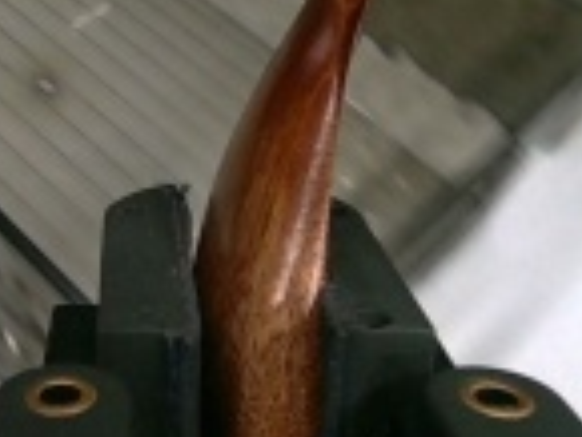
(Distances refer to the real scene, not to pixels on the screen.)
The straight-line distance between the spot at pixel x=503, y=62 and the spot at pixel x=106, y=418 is 20.3 centimetres.
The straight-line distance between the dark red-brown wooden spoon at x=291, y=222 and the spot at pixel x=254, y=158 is 0.8 centimetres.
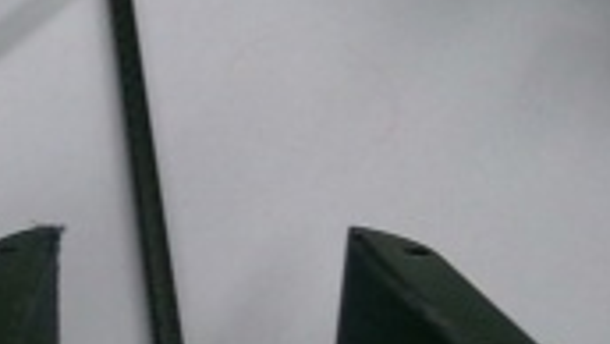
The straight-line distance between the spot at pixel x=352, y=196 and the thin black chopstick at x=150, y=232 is 4.4 centimetres.
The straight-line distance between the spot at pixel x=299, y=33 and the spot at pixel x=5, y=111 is 7.5 centimetres.
